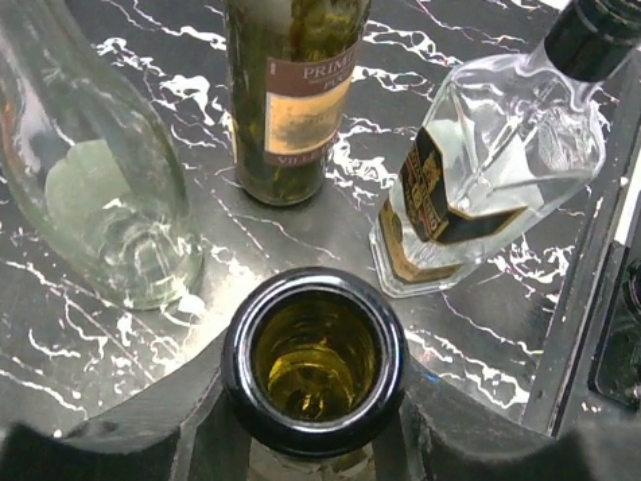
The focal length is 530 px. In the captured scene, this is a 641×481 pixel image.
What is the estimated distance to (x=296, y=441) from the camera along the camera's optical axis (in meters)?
0.10

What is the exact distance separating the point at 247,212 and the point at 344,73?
6.34 inches

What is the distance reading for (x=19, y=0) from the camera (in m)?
0.16

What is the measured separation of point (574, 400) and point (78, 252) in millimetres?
357

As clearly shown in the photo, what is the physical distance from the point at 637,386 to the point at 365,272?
8.85 inches

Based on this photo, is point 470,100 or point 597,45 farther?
point 470,100

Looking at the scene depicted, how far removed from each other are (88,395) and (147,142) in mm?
203

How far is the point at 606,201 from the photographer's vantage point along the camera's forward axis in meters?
0.46

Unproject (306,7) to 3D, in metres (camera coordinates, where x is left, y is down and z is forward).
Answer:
(0.006, -0.105, 0.243)

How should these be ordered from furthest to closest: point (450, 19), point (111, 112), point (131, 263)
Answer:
point (450, 19), point (131, 263), point (111, 112)

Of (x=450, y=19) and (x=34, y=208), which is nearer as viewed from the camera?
(x=34, y=208)

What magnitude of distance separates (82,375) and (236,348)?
30.1 centimetres

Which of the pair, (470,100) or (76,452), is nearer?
(76,452)

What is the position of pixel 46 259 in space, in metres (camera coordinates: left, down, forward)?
(0.200, 0.014, 0.382)

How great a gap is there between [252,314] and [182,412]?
1.20 inches

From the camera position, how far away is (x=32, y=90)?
183 millimetres

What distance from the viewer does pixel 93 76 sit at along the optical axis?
20.0cm

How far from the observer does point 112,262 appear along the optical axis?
11.23 inches

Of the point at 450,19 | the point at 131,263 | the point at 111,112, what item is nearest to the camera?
the point at 111,112

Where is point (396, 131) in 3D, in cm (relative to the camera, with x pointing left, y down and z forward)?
(-6.5, -9.3, 45.8)

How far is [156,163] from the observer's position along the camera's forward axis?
0.25m

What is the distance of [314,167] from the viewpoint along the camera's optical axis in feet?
1.21

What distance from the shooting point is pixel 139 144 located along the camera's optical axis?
235 mm
